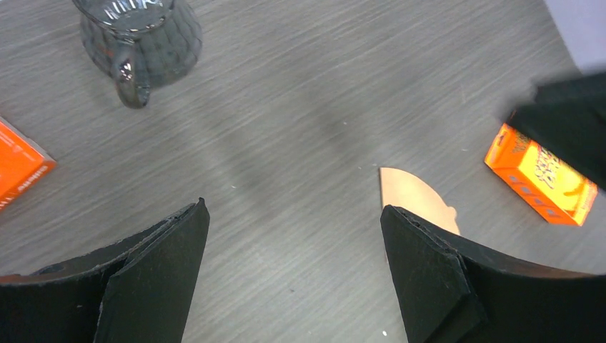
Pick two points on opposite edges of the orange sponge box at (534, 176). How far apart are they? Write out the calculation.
Real size ≈ 15.8 cm
Edge pixels: (492, 145), (586, 214)
Size in the image = √((586 - 492)² + (214 - 145)²) = 117 px
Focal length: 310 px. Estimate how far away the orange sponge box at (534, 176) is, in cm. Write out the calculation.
Depth = focal length · real size / size in the image = 310 · 15.8 / 117 = 41.9 cm
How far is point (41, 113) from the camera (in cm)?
29.4
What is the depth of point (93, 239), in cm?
29.8
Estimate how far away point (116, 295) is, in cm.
7.4
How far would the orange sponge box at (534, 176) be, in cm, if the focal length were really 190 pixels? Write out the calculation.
Depth = focal length · real size / size in the image = 190 · 15.8 / 117 = 25.7 cm
